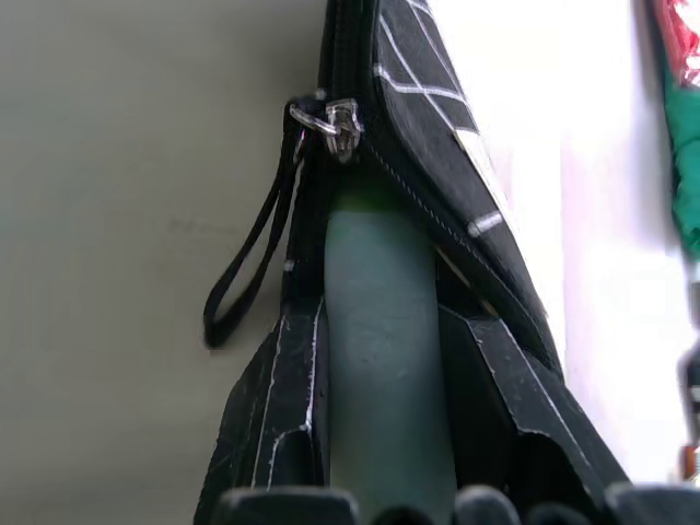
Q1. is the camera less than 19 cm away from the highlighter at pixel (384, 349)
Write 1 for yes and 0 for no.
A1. 1

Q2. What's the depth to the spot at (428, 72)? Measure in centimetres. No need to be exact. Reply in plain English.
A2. Looking through the camera, the spot at (428, 72) is about 10 cm away.

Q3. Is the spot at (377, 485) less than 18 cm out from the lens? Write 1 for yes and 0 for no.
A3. 1

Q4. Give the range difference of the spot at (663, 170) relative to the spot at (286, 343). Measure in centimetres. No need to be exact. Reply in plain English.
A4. Along the depth axis, the spot at (663, 170) lies beyond the spot at (286, 343) by 31 cm.

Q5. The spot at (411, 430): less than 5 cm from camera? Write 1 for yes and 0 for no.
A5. 0

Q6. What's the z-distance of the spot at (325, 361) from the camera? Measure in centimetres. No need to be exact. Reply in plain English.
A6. The estimated depth of the spot at (325, 361) from the camera is 8 cm.

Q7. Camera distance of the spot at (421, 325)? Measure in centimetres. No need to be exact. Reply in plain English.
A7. The depth of the spot at (421, 325) is 8 cm.

